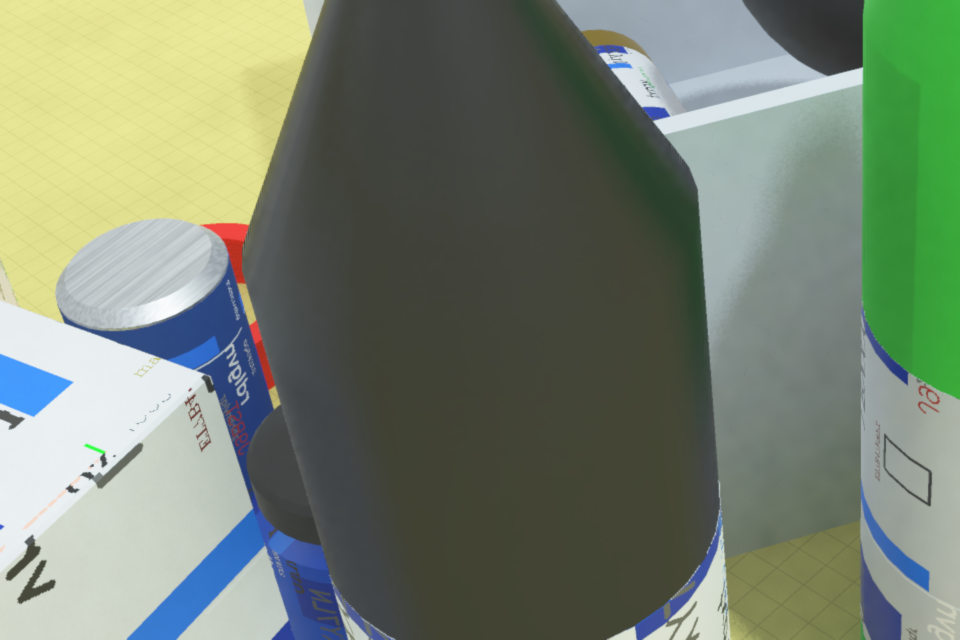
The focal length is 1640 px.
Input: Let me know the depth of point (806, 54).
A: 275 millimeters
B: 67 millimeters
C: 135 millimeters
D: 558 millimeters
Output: D: 558 millimeters
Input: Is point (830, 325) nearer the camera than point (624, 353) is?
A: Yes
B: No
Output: B: No
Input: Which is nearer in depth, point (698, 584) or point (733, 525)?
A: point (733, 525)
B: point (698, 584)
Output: B: point (698, 584)
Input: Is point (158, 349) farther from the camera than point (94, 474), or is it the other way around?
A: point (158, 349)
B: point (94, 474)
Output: A: point (158, 349)
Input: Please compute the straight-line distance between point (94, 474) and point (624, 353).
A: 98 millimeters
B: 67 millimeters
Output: A: 98 millimeters
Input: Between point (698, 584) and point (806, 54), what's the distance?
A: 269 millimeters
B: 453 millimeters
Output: A: 269 millimeters
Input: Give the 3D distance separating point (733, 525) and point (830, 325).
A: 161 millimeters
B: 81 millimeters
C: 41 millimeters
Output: B: 81 millimeters
